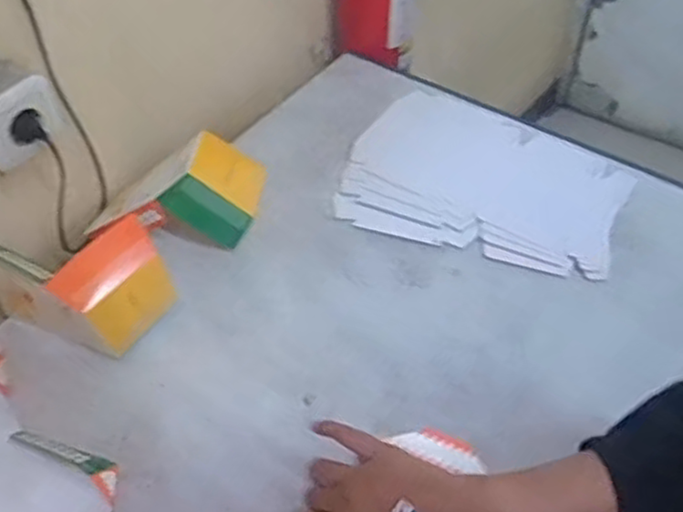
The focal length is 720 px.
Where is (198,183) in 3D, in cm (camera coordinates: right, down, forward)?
(-15.1, -7.6, 75.6)

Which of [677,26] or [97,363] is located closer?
[97,363]

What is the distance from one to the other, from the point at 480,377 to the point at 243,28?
561mm

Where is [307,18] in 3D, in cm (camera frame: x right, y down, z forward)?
(-4.9, -34.5, 104.6)

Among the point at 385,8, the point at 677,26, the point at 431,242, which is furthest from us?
the point at 677,26

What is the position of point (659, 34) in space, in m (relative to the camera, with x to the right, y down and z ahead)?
(0.814, -0.568, 1.871)

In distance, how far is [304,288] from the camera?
777 mm

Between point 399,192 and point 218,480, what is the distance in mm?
403

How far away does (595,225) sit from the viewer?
83.6cm

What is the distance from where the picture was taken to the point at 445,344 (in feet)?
2.405

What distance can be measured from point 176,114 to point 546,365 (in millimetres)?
541

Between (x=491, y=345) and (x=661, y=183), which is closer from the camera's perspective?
(x=491, y=345)

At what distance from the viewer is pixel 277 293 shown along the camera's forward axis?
30.30 inches

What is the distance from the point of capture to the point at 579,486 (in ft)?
1.396

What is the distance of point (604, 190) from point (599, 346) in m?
0.220

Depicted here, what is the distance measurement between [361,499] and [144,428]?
0.982 feet

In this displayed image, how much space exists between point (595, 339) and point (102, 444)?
49.7 centimetres

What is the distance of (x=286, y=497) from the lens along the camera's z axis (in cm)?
63.6

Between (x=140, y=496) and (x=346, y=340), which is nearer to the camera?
(x=140, y=496)

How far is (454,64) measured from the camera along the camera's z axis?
7.186 feet

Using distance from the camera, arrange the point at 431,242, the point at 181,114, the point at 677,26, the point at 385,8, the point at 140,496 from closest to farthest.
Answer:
the point at 140,496
the point at 431,242
the point at 181,114
the point at 385,8
the point at 677,26

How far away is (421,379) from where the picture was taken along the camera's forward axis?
2.316ft

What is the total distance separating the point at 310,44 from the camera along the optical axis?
107.5cm
